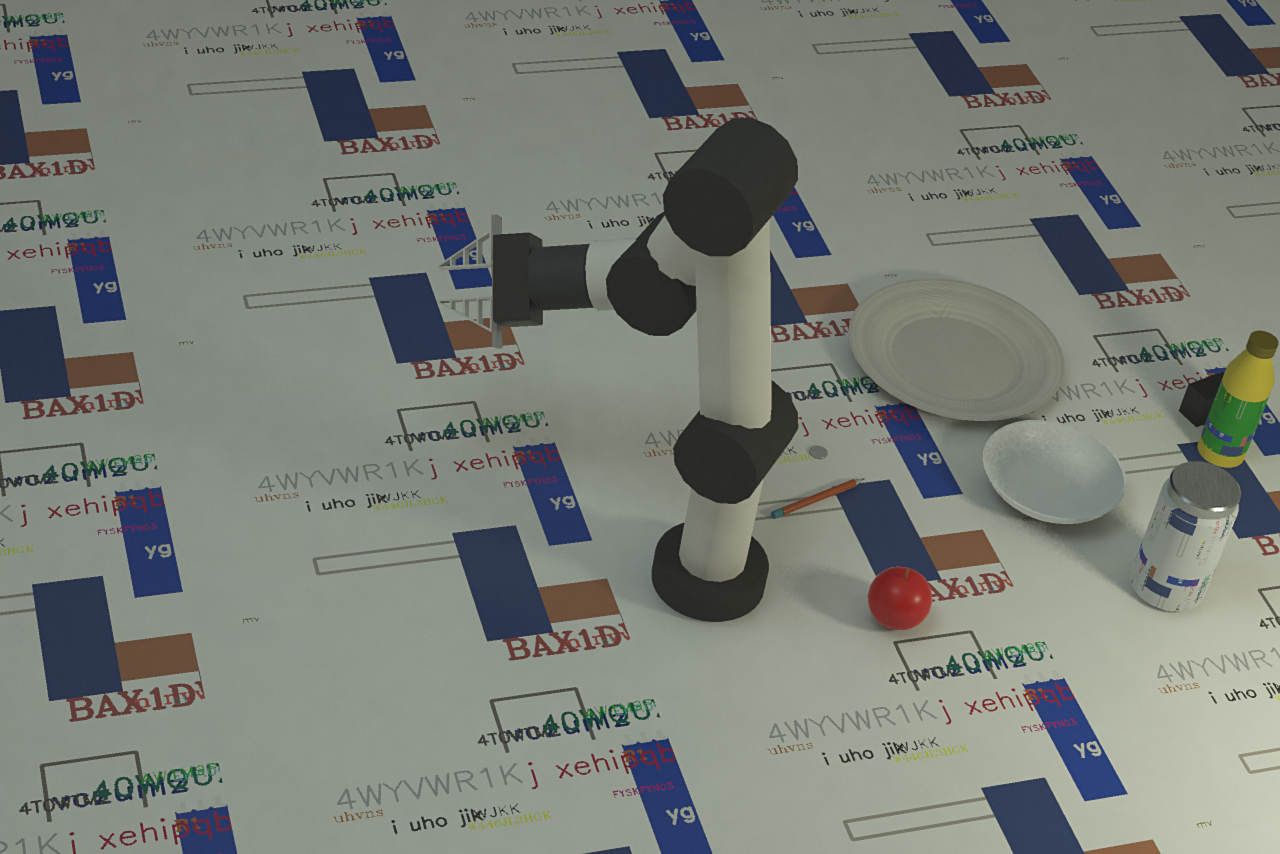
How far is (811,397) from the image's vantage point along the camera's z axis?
2491 millimetres

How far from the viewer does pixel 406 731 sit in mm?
2088

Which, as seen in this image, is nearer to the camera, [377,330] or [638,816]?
[638,816]

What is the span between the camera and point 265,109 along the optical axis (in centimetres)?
275.8

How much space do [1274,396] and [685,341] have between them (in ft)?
2.15

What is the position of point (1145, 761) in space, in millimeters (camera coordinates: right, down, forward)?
(466, 308, 2166)

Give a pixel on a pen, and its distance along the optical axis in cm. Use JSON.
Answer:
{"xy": [815, 498], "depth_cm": 236.5}

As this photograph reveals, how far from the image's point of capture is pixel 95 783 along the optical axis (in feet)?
6.58

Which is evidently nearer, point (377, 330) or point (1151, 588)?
point (1151, 588)

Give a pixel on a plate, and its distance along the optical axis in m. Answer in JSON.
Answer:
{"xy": [956, 349], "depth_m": 2.574}

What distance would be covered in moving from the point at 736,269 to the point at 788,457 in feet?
1.51

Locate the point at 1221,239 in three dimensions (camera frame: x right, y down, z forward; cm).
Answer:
(69.2, -22.3, 279.5)

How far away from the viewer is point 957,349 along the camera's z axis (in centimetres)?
257.5

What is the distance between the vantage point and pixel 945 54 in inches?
119.13

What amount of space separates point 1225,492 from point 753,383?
49.8cm

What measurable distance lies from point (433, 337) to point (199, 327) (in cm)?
24.4

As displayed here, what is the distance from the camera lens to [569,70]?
2895mm

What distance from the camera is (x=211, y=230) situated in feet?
8.46

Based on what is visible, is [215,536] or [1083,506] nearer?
[215,536]
